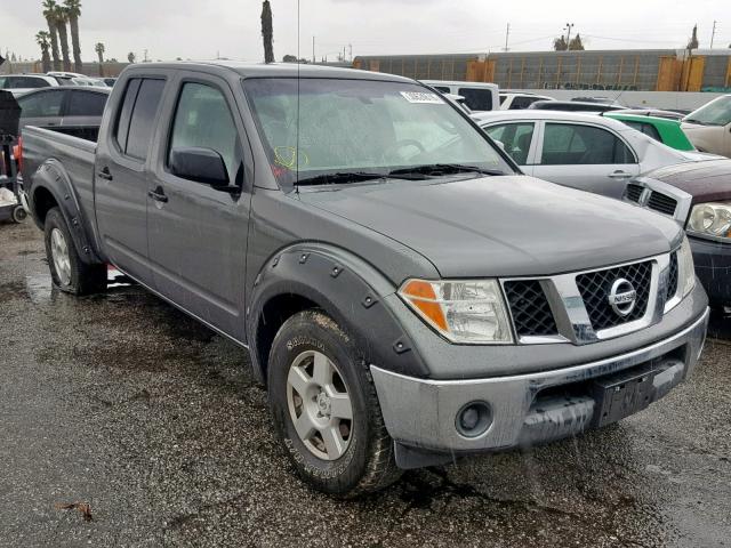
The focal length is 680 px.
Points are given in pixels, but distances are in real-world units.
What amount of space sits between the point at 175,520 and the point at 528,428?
4.55ft

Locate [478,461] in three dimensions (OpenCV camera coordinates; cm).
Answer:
(51, 86, 309)

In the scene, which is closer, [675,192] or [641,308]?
[641,308]

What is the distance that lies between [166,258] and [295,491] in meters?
1.59

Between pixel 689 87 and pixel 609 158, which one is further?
pixel 689 87

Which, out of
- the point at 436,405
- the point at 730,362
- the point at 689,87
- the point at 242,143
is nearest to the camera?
the point at 436,405

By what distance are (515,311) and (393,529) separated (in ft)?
3.20

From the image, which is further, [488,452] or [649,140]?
[649,140]

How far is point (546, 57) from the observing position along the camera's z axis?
38.8 m

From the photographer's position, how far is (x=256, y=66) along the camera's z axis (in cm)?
361

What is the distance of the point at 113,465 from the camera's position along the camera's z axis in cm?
299

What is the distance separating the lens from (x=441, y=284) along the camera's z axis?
2.30 metres

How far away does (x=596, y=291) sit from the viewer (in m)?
2.46

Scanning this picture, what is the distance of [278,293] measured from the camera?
2.78 m

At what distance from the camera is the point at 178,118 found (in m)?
3.75

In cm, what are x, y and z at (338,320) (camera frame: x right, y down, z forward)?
(-10, 17, 247)

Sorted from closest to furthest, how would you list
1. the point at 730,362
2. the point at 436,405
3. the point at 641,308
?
1. the point at 436,405
2. the point at 641,308
3. the point at 730,362

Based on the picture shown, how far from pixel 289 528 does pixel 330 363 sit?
644 millimetres

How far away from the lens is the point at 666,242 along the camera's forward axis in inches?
110

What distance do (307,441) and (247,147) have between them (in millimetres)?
1353

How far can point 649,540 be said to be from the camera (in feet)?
8.39

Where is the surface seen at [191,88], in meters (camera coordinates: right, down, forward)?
(-0.95, -1.01, 3.69)

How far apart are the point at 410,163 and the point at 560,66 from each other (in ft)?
126
